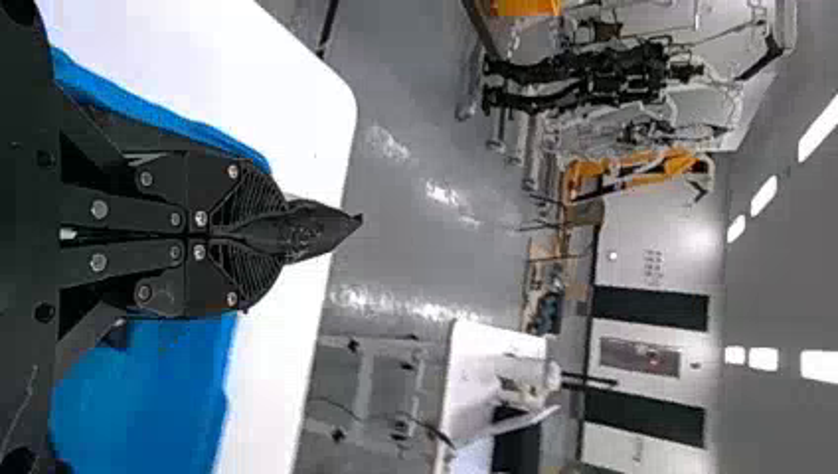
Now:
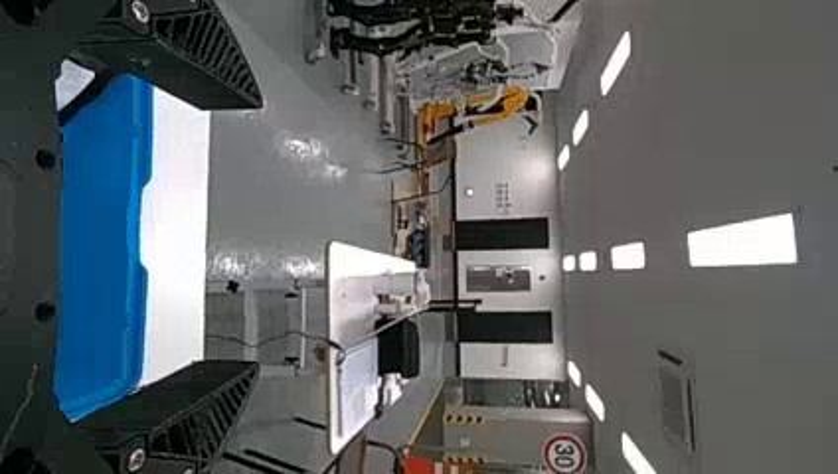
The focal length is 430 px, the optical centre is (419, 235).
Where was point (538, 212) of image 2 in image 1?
[697, 288]
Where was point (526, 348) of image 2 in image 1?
[667, 446]
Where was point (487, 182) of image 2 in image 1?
[635, 247]
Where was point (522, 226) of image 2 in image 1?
[675, 301]
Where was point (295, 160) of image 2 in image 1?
[434, 211]
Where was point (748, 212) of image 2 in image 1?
out of view
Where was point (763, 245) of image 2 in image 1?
out of view
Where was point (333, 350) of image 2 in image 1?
[442, 444]
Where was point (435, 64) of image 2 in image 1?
[589, 122]
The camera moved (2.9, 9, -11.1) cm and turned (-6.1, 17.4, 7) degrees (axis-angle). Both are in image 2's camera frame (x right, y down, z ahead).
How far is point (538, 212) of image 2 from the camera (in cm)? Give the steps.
In image 1: (697, 288)
Lens distortion: small
With the camera's turn undone = (697, 288) rotated by (6.1, -17.4, -7) degrees = (539, 216)
Disparity in y = 216 − 212 = 4 px, too small to triangulate
Depth by eye ≈ 841.1 cm
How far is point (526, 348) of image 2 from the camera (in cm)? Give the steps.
In image 1: (667, 446)
Lens distortion: small
With the camera's turn undone = (667, 446) rotated by (6.1, -17.4, -7) degrees = (526, 352)
Disparity in y = 352 − 348 = 4 px, too small to triangulate
Depth by eye ≈ 880.3 cm
